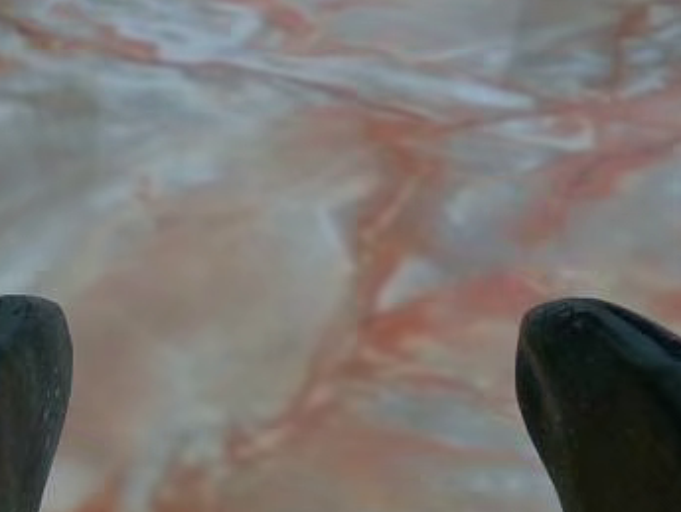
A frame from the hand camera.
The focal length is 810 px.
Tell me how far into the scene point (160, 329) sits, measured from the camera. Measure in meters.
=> I'd say 0.219 m.
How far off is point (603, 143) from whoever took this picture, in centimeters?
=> About 33.2 cm.
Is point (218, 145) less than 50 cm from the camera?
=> Yes.
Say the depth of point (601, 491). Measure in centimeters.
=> Its depth is about 8.6 cm.
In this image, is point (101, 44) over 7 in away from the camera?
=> Yes.
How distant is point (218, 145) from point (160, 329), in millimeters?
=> 115 mm or so.
